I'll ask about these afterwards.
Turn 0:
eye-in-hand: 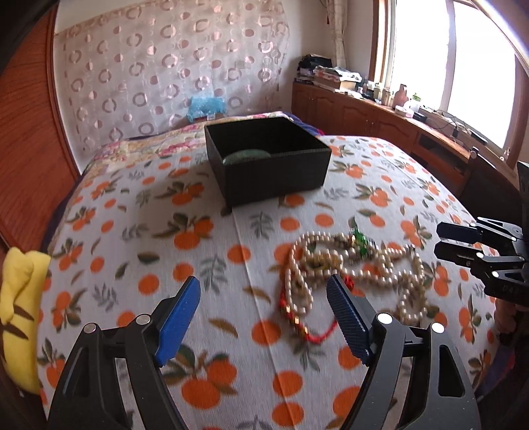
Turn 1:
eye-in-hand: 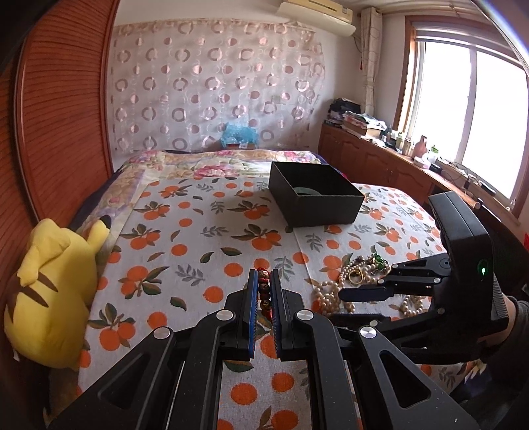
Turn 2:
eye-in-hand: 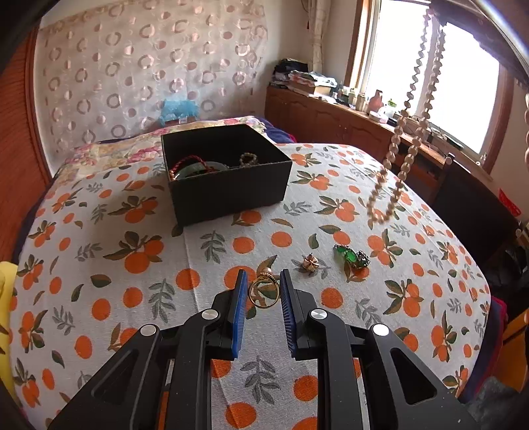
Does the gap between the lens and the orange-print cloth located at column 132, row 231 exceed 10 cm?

Yes.

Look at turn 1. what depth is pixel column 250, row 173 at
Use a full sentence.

Pixel column 250, row 173 lies at roughly 117.3 cm from the camera.

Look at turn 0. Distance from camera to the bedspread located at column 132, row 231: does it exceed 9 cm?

Yes.

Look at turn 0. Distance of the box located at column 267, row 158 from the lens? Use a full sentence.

The photo places the box located at column 267, row 158 at a depth of 19.2 cm.

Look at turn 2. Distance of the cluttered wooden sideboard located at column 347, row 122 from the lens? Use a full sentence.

The cluttered wooden sideboard located at column 347, row 122 has a depth from the camera of 128.0 cm.

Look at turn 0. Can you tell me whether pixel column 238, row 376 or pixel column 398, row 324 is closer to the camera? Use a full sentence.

Looking at pixel column 238, row 376 and pixel column 398, row 324, the camera sits closer to pixel column 398, row 324.

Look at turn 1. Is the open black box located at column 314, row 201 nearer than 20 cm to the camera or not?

No.

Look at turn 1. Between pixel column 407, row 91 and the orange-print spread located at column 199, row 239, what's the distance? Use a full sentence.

The 3D distance between pixel column 407, row 91 and the orange-print spread located at column 199, row 239 comes to 230.9 cm.

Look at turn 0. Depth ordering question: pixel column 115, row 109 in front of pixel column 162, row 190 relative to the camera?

No.

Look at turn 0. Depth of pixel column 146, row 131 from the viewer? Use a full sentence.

The distance between the camera and pixel column 146, row 131 comes out to 162.3 cm.

